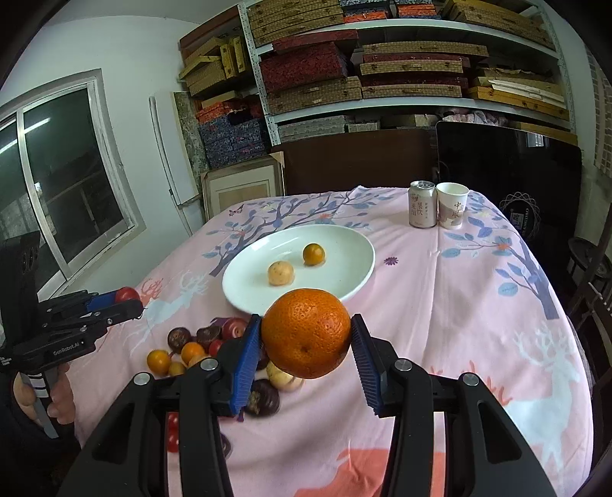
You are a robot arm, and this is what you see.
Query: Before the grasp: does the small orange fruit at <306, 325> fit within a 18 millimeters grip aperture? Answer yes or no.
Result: No
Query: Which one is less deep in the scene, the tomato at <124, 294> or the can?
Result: tomato
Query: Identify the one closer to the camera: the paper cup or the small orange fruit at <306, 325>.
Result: small orange fruit
